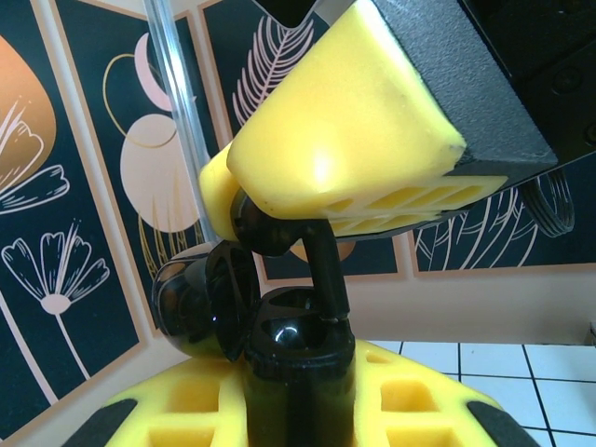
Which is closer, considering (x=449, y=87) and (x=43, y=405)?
(x=449, y=87)

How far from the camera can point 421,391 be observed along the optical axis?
69mm

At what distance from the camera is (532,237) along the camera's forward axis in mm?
641

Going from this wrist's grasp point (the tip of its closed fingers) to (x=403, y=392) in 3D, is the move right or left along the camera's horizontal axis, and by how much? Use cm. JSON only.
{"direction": "right", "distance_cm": 1.9}

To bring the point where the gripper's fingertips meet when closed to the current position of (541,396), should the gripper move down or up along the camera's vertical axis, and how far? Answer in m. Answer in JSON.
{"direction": "down", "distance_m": 0.202}

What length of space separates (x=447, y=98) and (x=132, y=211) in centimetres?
71.6

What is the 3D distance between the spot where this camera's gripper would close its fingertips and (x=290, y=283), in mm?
777

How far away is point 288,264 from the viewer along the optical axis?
33.61 inches

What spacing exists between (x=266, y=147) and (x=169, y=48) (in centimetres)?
86.1

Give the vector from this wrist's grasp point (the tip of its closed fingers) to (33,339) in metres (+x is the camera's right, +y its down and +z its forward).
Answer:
(-0.372, 0.127, 0.422)

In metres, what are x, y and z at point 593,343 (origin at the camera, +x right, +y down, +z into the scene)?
(0.500, 0.198, 0.614)

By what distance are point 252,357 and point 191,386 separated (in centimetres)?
1.6

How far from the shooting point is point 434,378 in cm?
7.2

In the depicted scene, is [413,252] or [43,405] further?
[413,252]

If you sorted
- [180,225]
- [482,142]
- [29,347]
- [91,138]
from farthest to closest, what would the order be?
[180,225], [91,138], [29,347], [482,142]

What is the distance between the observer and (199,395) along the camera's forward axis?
0.226 feet

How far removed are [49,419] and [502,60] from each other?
67.1cm

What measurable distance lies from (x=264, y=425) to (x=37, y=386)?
60.7cm

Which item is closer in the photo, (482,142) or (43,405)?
(482,142)

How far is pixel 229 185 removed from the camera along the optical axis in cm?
7.3

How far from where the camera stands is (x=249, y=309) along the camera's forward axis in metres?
0.080

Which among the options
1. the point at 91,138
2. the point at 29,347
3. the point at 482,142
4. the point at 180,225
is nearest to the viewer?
the point at 482,142

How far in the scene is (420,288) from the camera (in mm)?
743

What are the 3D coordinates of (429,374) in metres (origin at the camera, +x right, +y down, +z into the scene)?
(0.027, 0.030, 0.073)

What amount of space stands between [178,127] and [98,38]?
22.3cm

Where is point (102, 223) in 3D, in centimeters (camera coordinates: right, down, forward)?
(-33.4, -0.4, 63.4)

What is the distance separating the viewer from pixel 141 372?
26.39 inches
